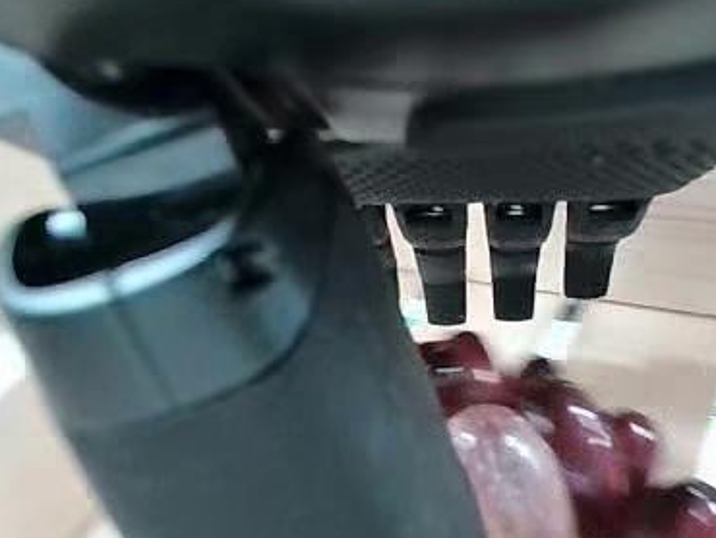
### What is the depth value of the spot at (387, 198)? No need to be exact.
approx. 9 cm

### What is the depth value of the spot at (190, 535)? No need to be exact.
approx. 6 cm

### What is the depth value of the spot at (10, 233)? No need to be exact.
approx. 6 cm

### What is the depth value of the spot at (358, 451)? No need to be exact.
approx. 6 cm

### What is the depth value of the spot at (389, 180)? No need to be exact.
approx. 8 cm

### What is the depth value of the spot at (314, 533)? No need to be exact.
approx. 6 cm

